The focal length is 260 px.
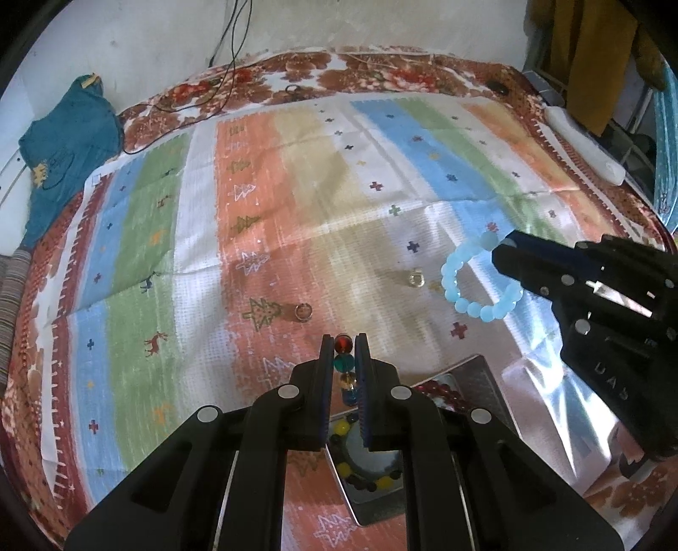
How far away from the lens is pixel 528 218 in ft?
1.14

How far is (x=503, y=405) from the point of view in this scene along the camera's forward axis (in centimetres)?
15.7

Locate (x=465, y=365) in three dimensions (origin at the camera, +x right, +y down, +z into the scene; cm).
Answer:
(10.2, 7.2, 19.1)

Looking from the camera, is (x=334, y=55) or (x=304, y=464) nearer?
(x=304, y=464)

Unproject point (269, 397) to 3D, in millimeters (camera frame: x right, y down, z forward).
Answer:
(-23, 37, 73)

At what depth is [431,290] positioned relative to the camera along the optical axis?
27.8 centimetres

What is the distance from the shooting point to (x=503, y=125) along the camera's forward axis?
1.763ft

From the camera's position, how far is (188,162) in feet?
1.26

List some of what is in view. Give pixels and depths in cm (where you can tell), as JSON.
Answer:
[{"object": "pale blue bead bracelet", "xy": [474, 279]}, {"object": "metal tray", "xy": [479, 372], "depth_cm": 18.3}, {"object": "striped cloth", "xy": [296, 178], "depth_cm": 36.3}]

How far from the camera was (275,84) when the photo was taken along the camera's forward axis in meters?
0.55

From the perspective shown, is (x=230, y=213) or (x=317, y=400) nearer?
(x=317, y=400)

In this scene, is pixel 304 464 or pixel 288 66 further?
pixel 288 66

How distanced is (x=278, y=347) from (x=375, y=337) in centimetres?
9.6

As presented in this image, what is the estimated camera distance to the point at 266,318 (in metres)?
0.26

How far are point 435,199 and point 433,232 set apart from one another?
0.07m

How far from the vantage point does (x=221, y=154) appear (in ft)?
1.29

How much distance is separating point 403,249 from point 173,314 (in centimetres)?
28.0

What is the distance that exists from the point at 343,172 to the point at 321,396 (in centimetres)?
35.2
